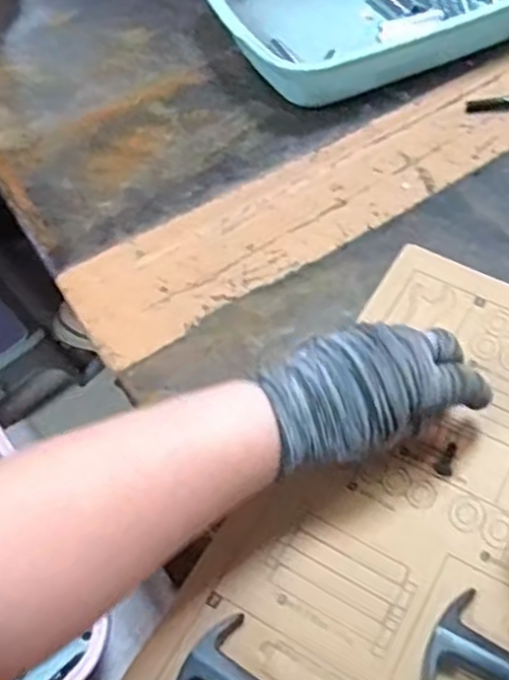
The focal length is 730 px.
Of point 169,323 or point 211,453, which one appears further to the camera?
point 169,323

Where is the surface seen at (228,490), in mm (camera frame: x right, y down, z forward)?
(-11, 70, 347)

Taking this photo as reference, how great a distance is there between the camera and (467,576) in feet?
1.268

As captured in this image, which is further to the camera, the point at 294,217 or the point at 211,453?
the point at 294,217

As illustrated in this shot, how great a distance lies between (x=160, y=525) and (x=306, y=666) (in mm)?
115

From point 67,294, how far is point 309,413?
265 mm

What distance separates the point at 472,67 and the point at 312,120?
6.55 inches

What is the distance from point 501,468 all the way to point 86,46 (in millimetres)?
598

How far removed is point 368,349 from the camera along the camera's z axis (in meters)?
0.375

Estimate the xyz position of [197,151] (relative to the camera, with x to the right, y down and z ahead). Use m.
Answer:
(-0.048, -0.165, 0.633)

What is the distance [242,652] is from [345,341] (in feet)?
0.544

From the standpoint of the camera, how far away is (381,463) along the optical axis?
425mm

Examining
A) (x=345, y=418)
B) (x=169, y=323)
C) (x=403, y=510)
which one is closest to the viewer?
(x=345, y=418)

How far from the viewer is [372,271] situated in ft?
1.731

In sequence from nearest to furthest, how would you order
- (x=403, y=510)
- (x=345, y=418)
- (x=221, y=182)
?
(x=345, y=418) < (x=403, y=510) < (x=221, y=182)

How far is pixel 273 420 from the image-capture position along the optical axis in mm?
357

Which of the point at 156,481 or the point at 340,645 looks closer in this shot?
the point at 156,481

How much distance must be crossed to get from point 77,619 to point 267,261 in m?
0.298

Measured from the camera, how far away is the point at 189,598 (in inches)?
15.67

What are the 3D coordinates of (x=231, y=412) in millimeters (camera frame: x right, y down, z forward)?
(-10, 34, 353)

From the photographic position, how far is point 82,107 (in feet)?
2.269

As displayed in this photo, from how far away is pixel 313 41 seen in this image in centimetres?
69.2

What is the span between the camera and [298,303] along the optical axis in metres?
0.523
